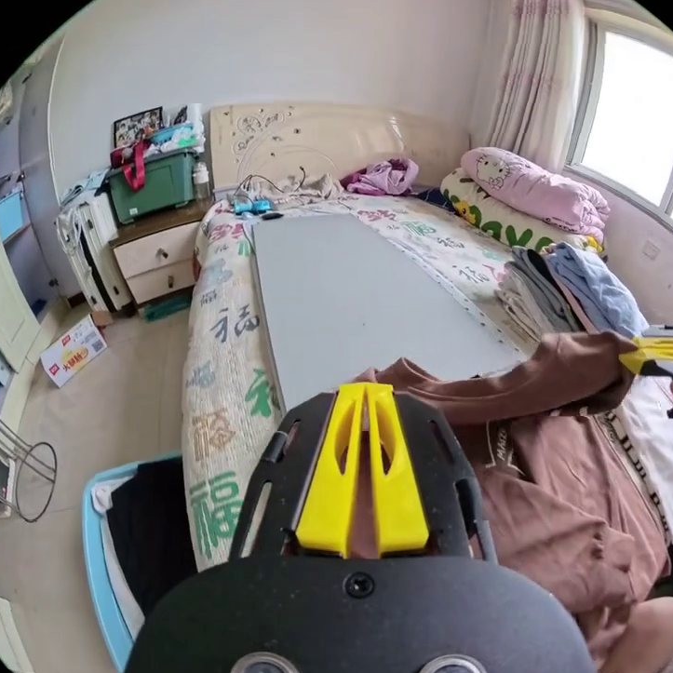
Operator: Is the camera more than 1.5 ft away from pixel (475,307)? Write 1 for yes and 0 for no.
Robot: 1
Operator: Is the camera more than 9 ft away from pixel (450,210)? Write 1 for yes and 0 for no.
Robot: 0
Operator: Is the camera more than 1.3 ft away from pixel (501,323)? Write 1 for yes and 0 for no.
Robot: 1
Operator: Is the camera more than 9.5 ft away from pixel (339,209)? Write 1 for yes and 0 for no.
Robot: 0
